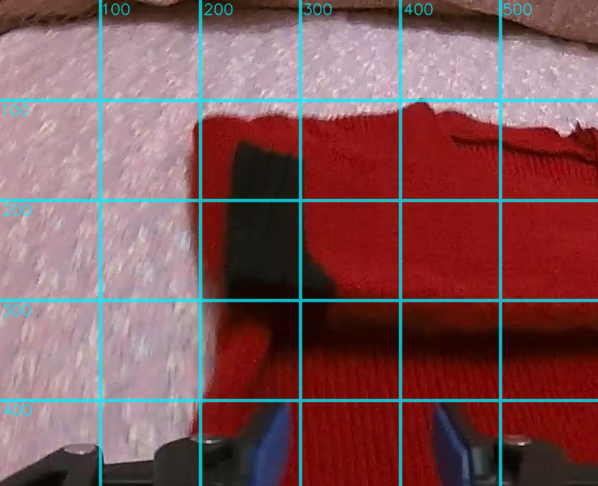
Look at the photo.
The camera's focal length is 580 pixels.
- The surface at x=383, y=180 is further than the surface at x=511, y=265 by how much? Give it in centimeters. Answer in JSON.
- {"value_cm": 7.1}
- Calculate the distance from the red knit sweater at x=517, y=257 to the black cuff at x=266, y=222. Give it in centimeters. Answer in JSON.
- {"value_cm": 12.7}
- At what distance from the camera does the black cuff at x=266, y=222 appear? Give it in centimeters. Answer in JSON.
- {"value_cm": 26.0}
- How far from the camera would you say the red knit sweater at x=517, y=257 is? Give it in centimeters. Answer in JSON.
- {"value_cm": 27.9}
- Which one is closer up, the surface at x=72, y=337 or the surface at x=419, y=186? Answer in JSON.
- {"value": "surface at x=72, y=337"}
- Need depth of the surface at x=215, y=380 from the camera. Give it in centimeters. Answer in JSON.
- {"value_cm": 21.4}
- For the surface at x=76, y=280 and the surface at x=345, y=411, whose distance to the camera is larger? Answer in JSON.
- {"value": "surface at x=76, y=280"}
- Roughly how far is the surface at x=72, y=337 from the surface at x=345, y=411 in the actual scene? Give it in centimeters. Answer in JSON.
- {"value_cm": 12.7}
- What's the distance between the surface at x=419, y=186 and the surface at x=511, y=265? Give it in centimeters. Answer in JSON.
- {"value_cm": 9.0}
